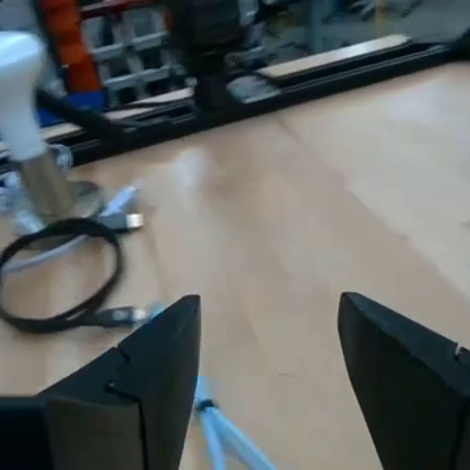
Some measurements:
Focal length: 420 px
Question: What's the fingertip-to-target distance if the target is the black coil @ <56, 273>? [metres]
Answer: 0.310

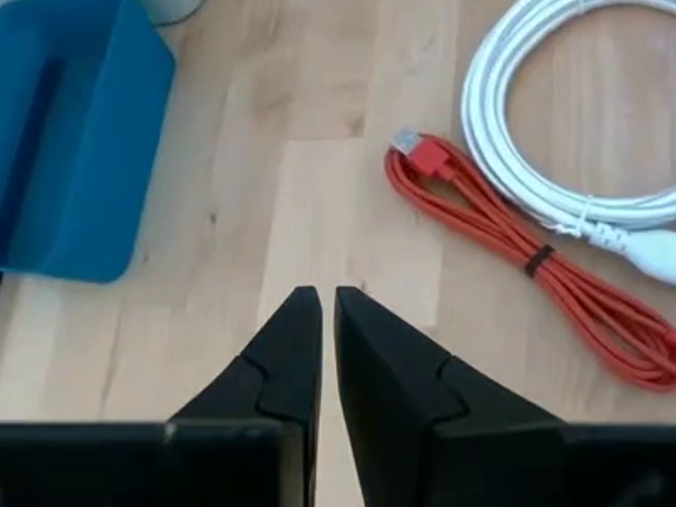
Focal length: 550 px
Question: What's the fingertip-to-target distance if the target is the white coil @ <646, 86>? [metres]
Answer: 0.225

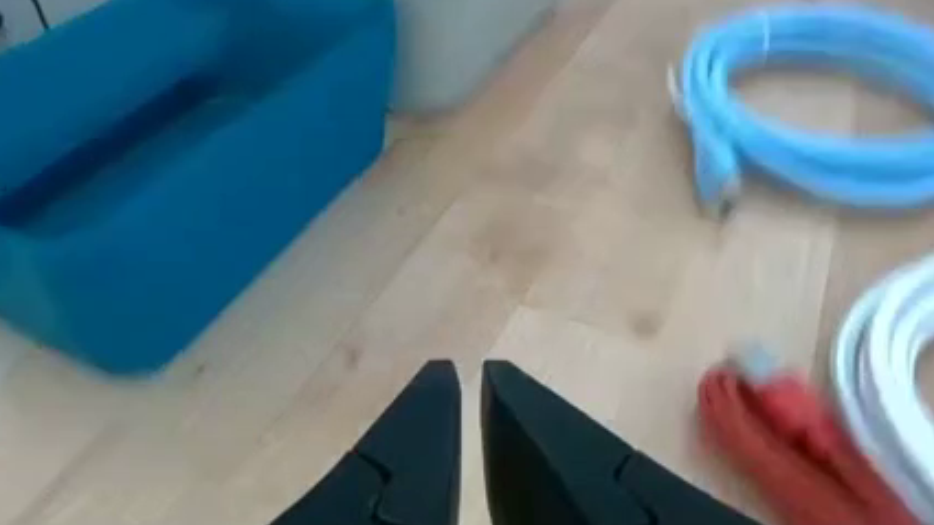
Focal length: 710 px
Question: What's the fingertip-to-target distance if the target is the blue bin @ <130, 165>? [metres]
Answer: 0.265

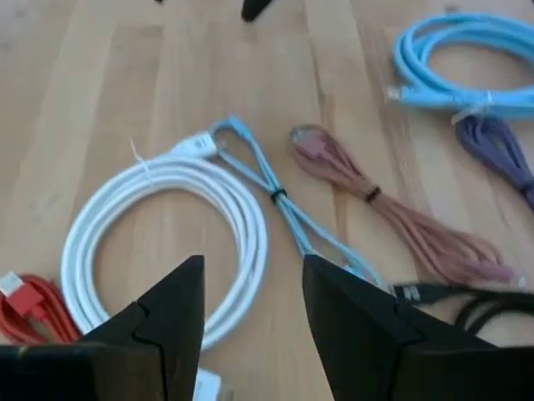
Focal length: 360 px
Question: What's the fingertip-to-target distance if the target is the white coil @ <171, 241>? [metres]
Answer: 0.142

